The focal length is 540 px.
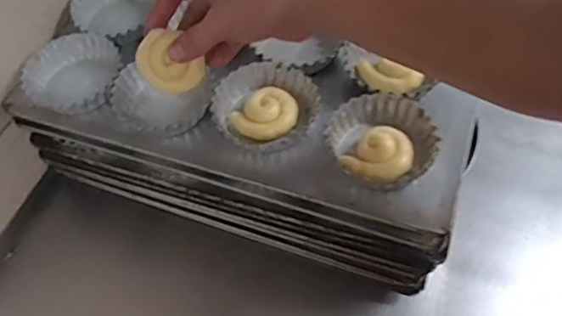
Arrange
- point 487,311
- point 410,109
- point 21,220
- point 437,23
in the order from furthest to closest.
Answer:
point 21,220
point 487,311
point 410,109
point 437,23

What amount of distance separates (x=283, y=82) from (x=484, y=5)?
0.796 feet

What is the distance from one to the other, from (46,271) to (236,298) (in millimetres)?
225

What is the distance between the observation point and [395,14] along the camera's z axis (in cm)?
36.4

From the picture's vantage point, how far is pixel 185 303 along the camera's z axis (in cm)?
62.2

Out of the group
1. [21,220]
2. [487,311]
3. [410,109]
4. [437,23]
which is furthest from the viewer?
[21,220]

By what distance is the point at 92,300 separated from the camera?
626 mm

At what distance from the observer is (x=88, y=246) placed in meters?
0.644

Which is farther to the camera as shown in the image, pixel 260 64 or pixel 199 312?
pixel 199 312

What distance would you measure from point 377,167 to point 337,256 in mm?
142

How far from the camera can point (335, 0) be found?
374 mm

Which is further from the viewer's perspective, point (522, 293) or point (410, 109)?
point (522, 293)

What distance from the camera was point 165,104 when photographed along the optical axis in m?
0.545

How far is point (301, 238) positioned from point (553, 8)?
335 mm

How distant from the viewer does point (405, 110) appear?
500mm

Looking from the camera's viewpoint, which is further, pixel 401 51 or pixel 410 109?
pixel 410 109

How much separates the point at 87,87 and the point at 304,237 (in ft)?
0.919

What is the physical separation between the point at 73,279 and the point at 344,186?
353 millimetres

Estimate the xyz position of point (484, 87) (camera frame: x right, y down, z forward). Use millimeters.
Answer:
(137, -48, 361)

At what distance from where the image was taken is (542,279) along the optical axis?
58.9 centimetres

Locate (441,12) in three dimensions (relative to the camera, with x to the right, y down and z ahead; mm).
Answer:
(103, -93, 345)

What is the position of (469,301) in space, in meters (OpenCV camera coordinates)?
(0.202, 0.153, 0.577)

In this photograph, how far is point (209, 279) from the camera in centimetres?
63.7
